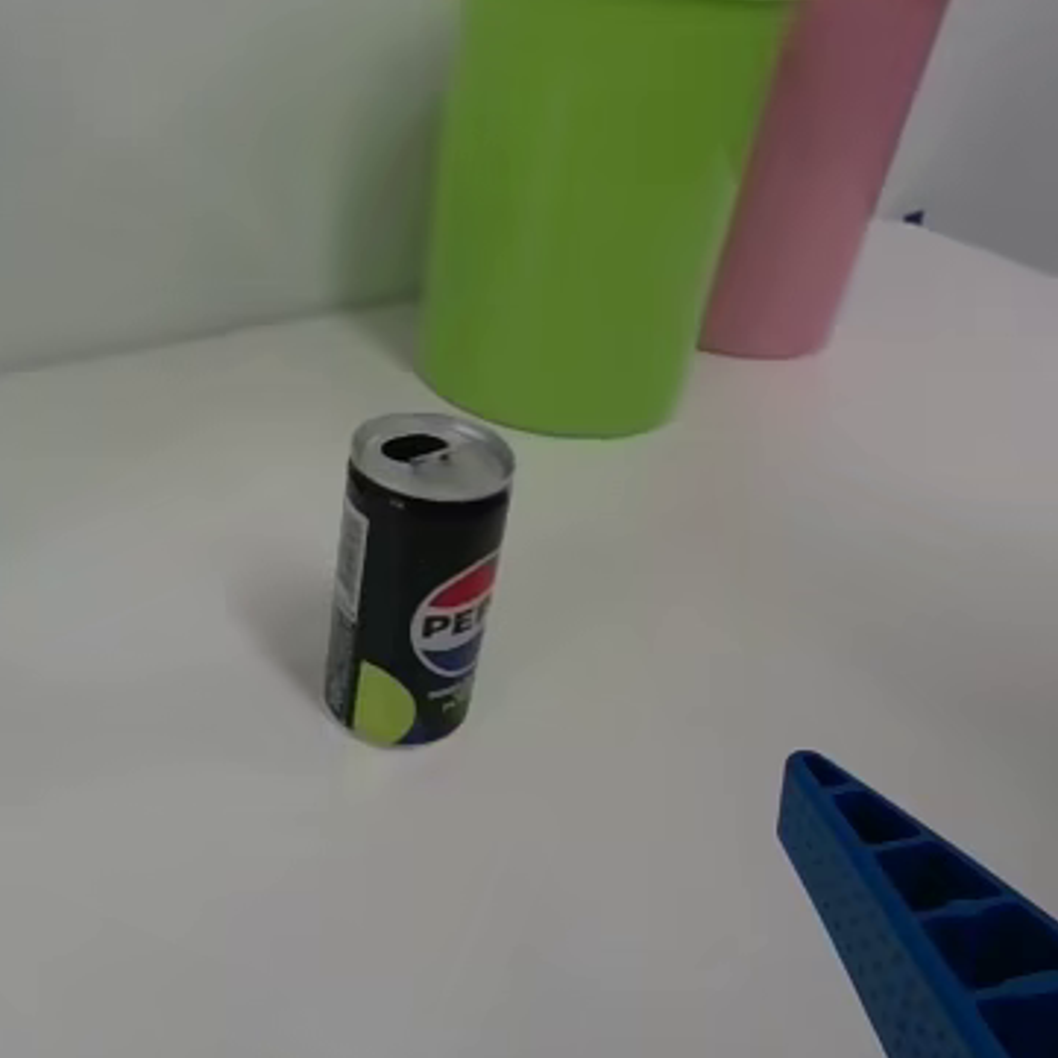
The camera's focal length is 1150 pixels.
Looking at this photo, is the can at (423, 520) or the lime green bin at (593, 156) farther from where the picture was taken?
The lime green bin.
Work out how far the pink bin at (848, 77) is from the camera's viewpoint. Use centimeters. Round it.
Around 62 cm.
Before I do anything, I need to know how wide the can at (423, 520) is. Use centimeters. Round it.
Around 5 cm.
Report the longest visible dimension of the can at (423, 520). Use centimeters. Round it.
Around 11 cm.
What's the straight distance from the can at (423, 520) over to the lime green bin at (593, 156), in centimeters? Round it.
Around 26 cm.
